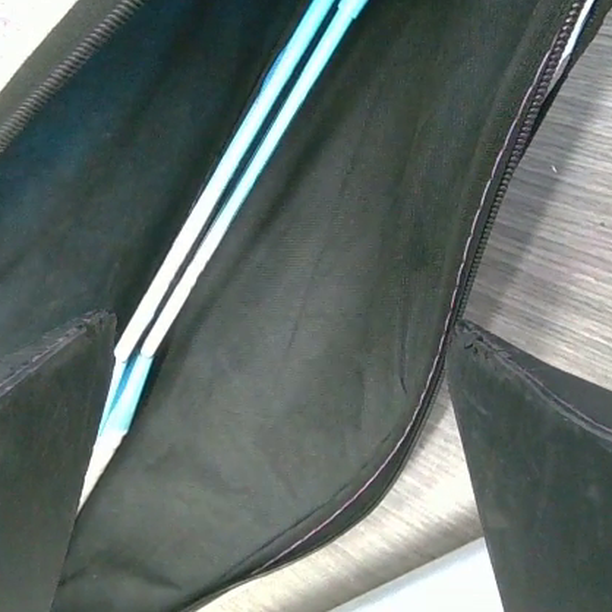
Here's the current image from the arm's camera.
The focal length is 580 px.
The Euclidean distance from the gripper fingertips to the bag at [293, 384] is 15.1 centimeters.
